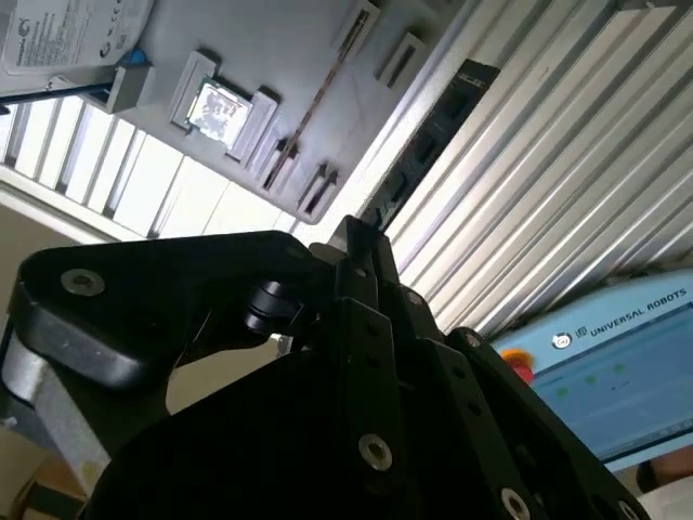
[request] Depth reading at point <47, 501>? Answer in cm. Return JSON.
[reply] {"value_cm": 125.0}
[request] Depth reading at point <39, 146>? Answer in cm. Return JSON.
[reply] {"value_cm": 32.9}
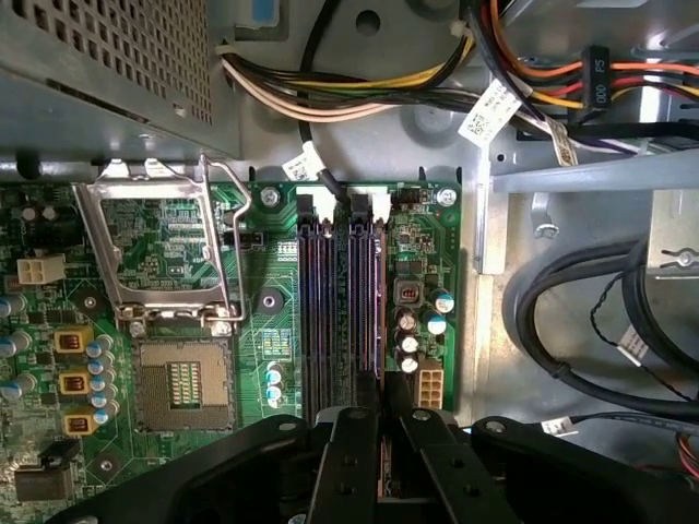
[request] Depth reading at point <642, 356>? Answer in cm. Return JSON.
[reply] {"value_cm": 20.2}
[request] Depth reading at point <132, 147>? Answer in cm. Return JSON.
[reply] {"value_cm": 12.4}
